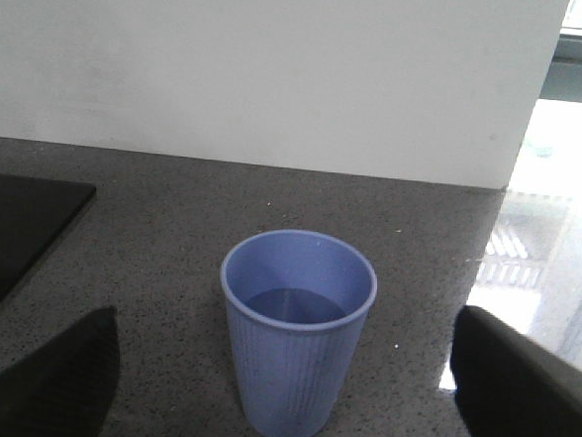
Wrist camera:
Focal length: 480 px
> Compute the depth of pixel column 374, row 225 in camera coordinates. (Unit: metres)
0.509 metres
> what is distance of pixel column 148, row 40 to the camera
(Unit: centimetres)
53.2 centimetres
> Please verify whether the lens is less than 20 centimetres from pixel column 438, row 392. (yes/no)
no
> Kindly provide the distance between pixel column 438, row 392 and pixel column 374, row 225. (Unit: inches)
8.2 inches
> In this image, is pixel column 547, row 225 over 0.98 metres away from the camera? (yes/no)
no
